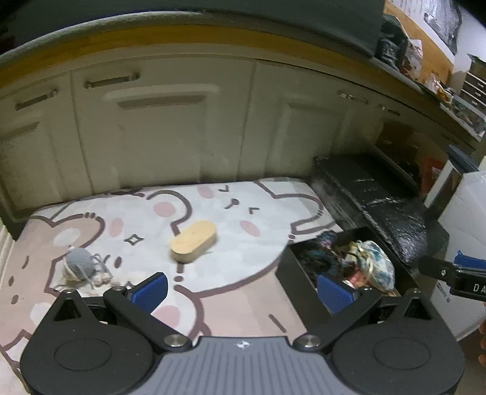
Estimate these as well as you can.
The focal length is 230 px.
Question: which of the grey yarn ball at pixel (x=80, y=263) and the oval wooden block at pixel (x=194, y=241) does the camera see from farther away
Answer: The oval wooden block.

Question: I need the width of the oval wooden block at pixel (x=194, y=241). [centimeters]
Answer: 5.2 cm.

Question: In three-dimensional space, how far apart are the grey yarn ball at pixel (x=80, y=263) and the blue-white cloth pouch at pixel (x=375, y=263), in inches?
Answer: 17.3 in.

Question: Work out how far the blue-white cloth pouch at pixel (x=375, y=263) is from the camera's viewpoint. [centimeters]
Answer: 29.6 cm.

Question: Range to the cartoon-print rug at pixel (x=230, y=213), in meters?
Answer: 0.451 m.

